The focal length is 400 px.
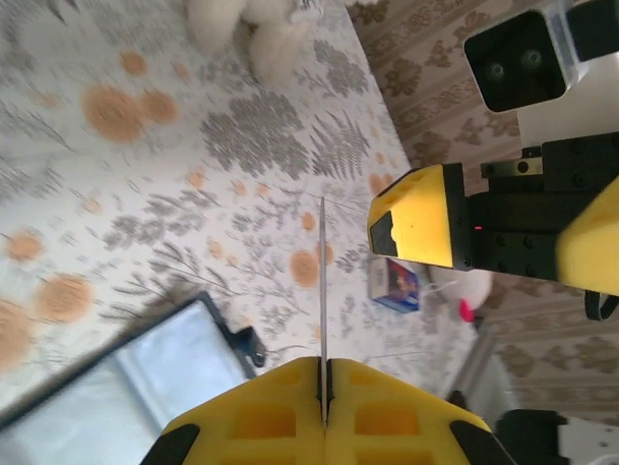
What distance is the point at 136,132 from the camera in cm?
31.2

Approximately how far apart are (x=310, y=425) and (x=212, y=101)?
36.7 cm

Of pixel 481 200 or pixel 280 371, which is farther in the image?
pixel 481 200

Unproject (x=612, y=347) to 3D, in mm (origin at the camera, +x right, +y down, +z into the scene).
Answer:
(490, 186, 624)

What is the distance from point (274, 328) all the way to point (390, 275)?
0.179 m

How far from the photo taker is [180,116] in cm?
34.8

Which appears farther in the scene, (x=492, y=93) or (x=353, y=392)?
(x=492, y=93)

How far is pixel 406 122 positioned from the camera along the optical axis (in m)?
0.731

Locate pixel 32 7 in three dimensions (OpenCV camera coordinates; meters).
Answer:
(-0.195, -0.158, 0.279)

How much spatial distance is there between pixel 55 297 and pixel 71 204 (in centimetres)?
6.2

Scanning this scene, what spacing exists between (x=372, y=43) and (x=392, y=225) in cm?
64.1

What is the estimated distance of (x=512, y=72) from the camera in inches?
7.16

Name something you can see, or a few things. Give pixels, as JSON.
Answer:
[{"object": "thin dark card", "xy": [323, 293]}]

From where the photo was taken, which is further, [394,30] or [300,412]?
[394,30]

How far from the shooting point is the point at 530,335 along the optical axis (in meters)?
0.696

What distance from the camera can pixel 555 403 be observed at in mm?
699

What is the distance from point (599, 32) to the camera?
15.9 cm

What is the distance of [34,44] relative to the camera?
0.898ft
